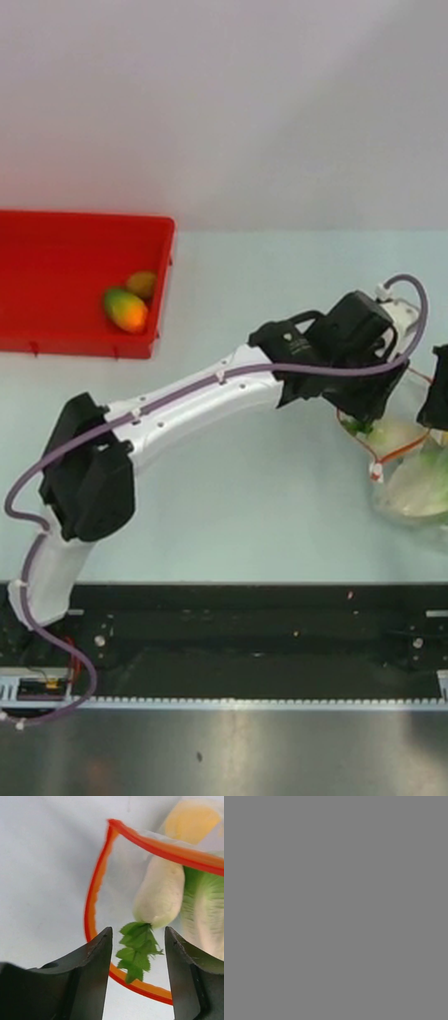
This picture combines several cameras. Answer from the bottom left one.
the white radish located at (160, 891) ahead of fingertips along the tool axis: 5.1 cm
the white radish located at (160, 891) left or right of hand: Right
